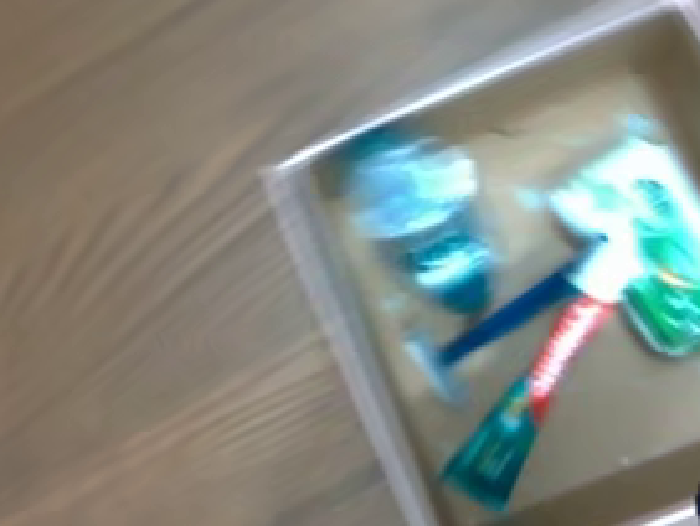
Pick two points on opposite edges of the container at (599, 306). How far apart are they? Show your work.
Physical size ≈ 19.8 cm
Edge pixels: (487, 61), (692, 510)
Size in the image = sqrt((692 - 487)^2 + (510 - 61)^2) = 494 px
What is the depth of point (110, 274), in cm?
45.8
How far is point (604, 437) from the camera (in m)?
0.390
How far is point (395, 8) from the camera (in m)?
0.452
